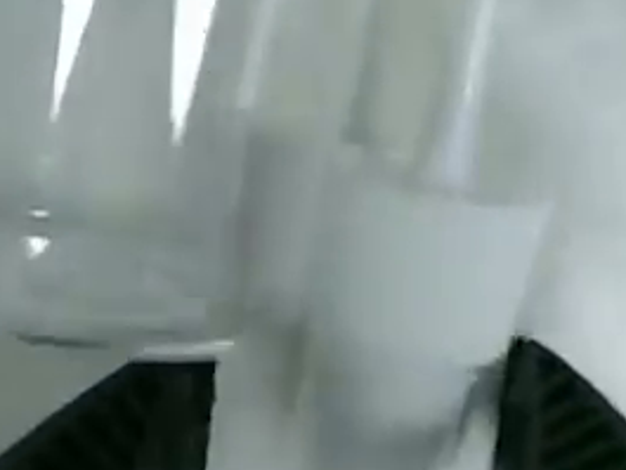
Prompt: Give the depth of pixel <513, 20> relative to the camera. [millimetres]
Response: 122 millimetres

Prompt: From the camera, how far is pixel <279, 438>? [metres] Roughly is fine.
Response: 0.13 metres

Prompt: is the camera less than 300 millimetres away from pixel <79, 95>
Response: yes

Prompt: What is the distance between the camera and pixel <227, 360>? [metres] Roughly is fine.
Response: 0.13 metres

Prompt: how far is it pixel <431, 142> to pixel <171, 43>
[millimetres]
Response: 32 millimetres

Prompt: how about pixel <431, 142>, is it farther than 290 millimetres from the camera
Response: no

